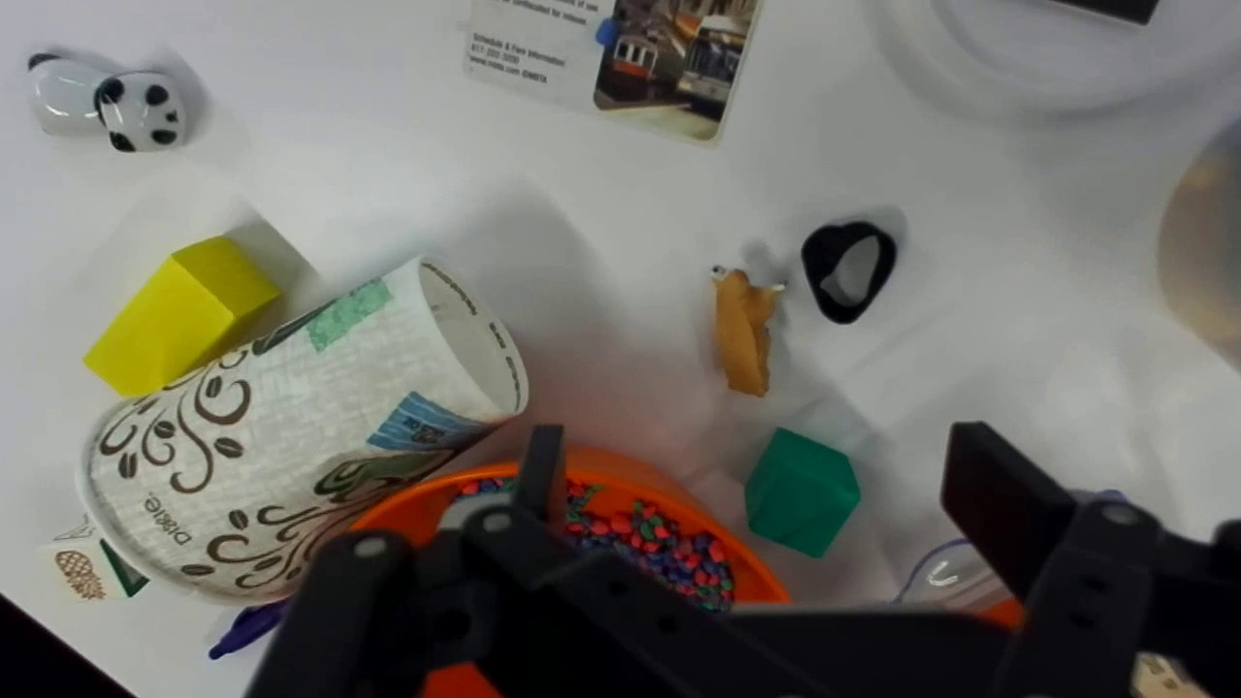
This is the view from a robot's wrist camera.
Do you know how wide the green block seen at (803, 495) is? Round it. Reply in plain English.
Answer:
4 centimeters, roughly.
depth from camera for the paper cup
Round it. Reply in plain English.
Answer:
Roughly 21 centimeters.
